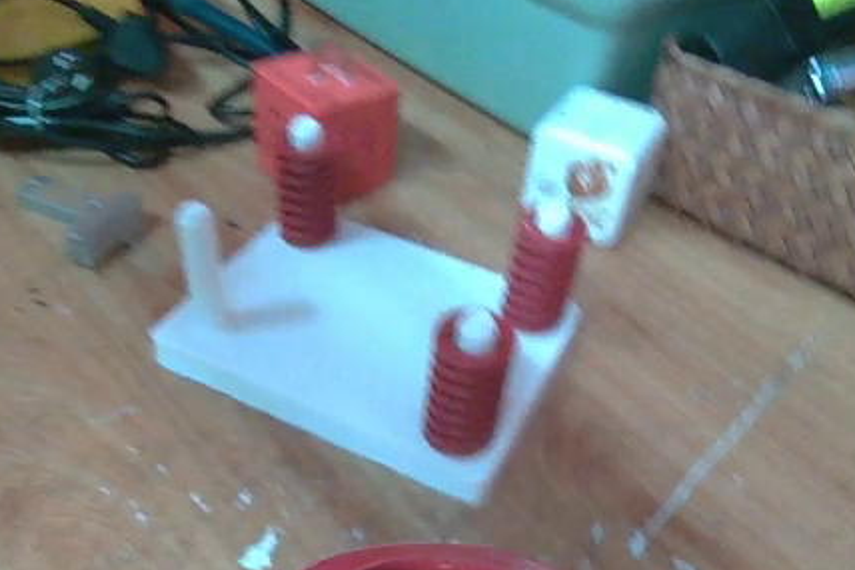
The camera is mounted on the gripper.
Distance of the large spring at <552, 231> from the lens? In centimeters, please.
The depth is 31.7 centimeters.
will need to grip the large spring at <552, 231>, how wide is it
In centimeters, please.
That'd be about 2.7 centimeters.
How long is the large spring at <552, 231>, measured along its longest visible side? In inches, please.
It's 2.3 inches long.
